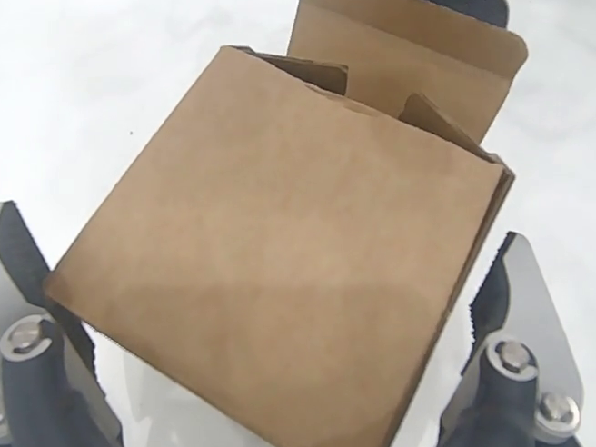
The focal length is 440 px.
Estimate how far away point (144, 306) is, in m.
0.09
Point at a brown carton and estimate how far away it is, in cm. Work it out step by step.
Location: (308, 203)
Edges: (182, 101), (460, 283)
Span in pixels = sqrt((460 - 182)^2 + (283 - 101)^2) = 332 px
Physical span: about 8.0 cm
Distance from the camera = focal length * physical span / span in pixels = 440 * 8.0 / 332 = 10.6 cm
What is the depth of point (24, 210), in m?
0.19
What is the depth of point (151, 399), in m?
0.16
